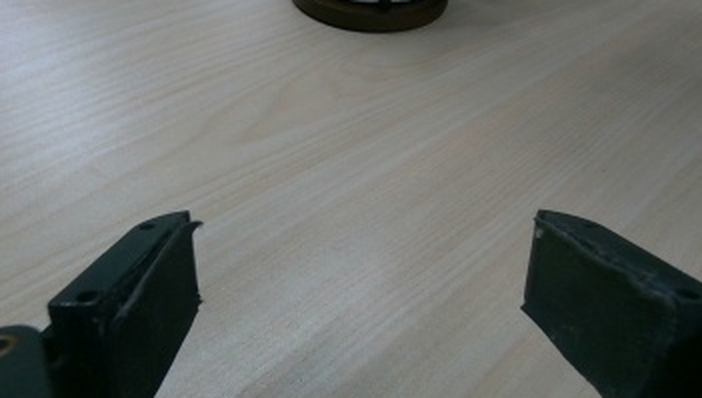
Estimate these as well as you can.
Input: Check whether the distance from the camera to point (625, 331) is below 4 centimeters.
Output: No
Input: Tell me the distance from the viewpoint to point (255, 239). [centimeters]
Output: Measured from the camera, point (255, 239) is 16.0 centimeters away.
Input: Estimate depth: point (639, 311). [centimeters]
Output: Relative to the camera, point (639, 311) sits at a depth of 6.9 centimeters.
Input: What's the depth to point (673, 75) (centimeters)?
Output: The distance from the camera to point (673, 75) is 26.3 centimeters.
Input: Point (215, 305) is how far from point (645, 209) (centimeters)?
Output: The vector from point (645, 209) to point (215, 305) has a length of 17.9 centimeters.
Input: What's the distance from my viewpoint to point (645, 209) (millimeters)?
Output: Seen from the camera, point (645, 209) lies at a depth of 189 millimeters.
